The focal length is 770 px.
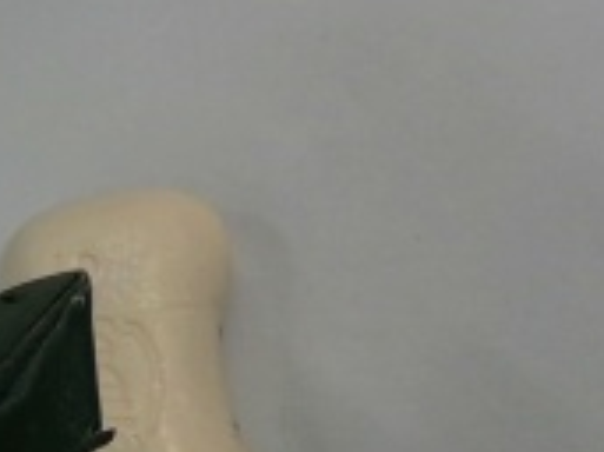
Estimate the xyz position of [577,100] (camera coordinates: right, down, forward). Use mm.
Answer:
(75, -34, 209)

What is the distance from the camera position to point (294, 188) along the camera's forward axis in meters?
0.200

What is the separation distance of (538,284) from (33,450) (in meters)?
0.140

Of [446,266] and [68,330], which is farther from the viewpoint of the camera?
[446,266]

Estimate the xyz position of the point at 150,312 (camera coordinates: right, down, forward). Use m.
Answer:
(-0.030, 0.017, 0.154)

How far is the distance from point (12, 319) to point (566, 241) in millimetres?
147

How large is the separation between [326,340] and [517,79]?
0.299 feet

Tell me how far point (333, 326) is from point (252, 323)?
0.020 m

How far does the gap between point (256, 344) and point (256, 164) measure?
0.160ft

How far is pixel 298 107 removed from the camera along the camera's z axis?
0.689ft

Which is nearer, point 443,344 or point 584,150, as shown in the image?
point 443,344

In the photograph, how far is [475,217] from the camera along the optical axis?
195mm

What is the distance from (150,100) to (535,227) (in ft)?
0.353

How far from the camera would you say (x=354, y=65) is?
21.5 cm

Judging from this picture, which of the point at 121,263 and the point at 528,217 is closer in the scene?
the point at 121,263

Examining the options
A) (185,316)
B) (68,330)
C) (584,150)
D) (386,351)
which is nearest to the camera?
(68,330)

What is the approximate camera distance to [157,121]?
209 millimetres

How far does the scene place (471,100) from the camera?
0.210m

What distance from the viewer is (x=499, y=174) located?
20.0cm

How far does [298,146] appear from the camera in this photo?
20.5 centimetres

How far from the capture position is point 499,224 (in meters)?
0.194

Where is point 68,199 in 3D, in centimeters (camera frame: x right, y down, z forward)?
(-6.0, -0.7, 19.9)

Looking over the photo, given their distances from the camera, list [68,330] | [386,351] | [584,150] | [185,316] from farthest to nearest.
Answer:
1. [584,150]
2. [386,351]
3. [185,316]
4. [68,330]
